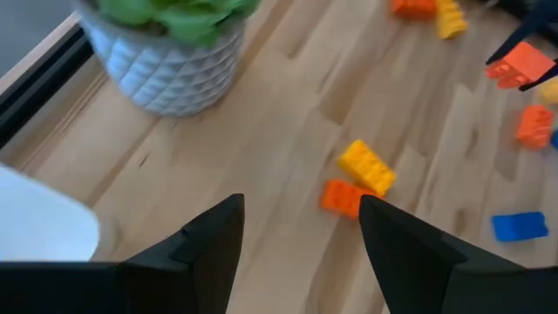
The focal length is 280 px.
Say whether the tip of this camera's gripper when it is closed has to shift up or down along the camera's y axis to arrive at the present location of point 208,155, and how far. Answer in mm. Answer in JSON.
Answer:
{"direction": "up", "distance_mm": 23}

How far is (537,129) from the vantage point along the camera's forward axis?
1.344ft

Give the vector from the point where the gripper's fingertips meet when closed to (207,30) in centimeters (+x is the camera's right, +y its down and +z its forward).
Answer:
(-5.8, -10.3, 7.4)

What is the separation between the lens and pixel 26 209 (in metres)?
0.24

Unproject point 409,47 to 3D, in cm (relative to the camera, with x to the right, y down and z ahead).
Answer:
(18.9, -16.5, 41.3)

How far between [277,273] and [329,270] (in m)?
0.06

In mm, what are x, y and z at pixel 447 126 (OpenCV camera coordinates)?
(234, -47, 394)

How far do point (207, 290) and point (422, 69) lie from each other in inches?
17.27

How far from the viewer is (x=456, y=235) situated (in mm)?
353

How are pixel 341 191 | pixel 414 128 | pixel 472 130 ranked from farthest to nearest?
pixel 472 130
pixel 414 128
pixel 341 191

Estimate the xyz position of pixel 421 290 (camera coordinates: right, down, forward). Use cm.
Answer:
(3.5, 3.2, 6.9)

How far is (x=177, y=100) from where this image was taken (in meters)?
0.26

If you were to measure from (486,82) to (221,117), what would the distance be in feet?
1.35

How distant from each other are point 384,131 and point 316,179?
11.6 cm

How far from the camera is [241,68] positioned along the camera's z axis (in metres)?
0.33

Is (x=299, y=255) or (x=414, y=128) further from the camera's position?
(x=414, y=128)

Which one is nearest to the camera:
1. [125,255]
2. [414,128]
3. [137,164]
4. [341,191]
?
[125,255]

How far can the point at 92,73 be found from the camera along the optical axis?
288 millimetres

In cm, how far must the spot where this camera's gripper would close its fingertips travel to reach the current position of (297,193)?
20.5

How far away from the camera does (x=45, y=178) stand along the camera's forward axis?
0.26 metres

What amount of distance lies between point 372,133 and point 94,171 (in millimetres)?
311

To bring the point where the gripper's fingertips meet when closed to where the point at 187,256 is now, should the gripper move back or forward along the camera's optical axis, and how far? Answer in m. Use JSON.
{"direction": "back", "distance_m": 0.048}

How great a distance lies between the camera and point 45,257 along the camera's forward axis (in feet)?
0.79

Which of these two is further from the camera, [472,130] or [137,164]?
[472,130]

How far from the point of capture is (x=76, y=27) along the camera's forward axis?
0.929 feet

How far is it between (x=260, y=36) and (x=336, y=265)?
286 mm
